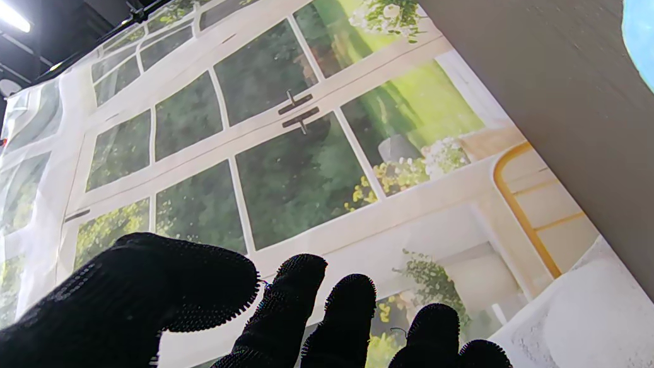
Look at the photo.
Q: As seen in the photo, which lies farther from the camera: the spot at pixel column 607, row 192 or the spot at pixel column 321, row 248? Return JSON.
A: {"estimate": "spot at pixel column 321, row 248"}
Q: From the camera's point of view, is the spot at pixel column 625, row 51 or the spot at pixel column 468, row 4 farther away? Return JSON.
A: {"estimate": "spot at pixel column 468, row 4"}
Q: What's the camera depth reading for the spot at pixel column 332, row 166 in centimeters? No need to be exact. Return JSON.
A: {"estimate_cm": 56}
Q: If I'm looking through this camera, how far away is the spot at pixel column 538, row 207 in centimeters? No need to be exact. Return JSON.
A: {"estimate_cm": 46}
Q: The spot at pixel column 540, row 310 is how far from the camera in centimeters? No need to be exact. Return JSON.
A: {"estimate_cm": 41}
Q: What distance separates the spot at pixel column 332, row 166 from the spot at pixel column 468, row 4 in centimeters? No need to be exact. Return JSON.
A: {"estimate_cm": 29}
